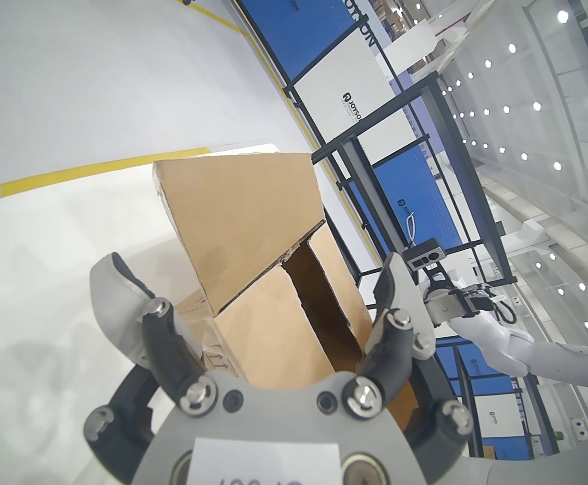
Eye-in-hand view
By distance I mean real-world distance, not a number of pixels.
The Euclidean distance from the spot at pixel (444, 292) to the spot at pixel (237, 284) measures 38.0 centimeters.
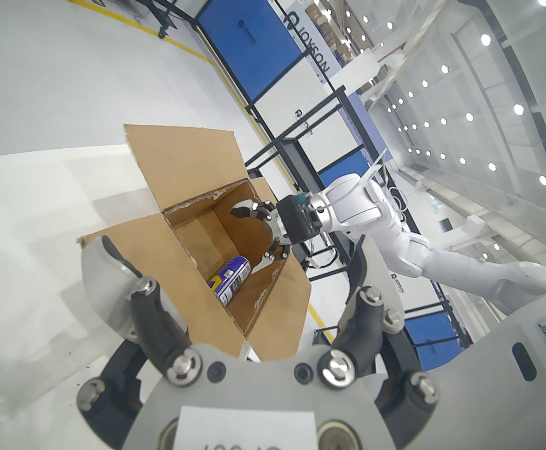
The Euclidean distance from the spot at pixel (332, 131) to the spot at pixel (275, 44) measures 137.5 centimeters.
